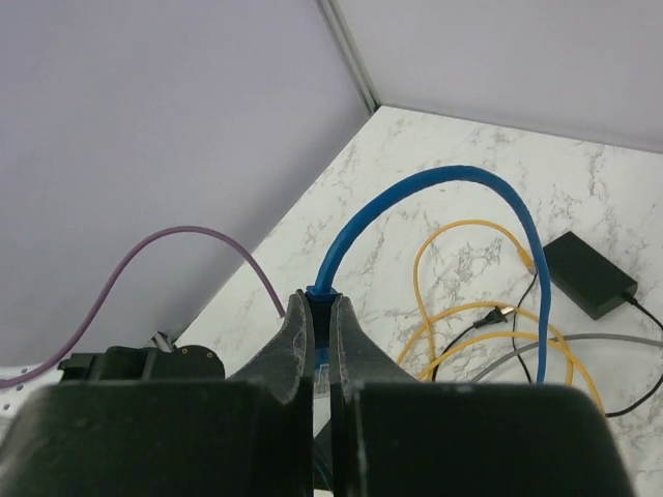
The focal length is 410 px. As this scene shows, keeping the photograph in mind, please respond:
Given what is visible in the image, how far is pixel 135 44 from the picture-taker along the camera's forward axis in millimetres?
633

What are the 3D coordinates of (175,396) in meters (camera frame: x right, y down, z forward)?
(-0.013, 0.012, 0.033)

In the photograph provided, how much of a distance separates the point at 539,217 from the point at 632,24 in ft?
0.857

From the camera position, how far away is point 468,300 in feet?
1.933

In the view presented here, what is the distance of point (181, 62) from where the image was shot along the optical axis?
2.254 feet

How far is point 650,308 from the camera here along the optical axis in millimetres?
481

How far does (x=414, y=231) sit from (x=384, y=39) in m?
0.391

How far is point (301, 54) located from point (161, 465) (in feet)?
2.952

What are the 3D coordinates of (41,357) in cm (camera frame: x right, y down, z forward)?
(-52.3, 19.7, 72.8)

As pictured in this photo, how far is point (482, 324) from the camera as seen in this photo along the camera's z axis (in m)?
0.552

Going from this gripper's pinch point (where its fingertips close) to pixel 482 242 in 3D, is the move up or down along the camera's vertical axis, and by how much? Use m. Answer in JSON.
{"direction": "up", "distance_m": 0.031}

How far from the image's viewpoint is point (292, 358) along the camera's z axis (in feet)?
0.290

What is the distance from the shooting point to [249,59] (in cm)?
76.0

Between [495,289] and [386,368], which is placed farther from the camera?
[495,289]

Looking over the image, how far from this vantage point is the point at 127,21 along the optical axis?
0.615 metres

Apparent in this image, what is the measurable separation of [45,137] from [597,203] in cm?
82.6

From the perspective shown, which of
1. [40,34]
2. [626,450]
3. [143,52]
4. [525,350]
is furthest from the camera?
[143,52]

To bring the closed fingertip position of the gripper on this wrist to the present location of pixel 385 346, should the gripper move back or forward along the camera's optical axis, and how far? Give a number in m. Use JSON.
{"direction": "forward", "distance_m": 0.458}

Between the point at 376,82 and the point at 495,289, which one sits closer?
the point at 495,289

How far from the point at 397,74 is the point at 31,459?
0.916 meters

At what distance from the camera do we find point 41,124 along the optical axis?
1.957 feet

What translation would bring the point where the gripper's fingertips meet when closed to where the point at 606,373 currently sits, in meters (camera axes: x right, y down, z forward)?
(0.323, 0.123, 0.315)

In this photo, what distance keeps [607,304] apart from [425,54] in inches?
20.78

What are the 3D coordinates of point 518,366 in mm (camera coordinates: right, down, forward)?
(240, 148, 510)

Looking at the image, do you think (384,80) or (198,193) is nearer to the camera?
(198,193)

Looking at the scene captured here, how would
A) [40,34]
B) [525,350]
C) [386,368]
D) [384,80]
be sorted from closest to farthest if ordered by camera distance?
[386,368] < [525,350] < [40,34] < [384,80]

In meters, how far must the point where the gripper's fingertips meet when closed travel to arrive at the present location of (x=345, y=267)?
0.577
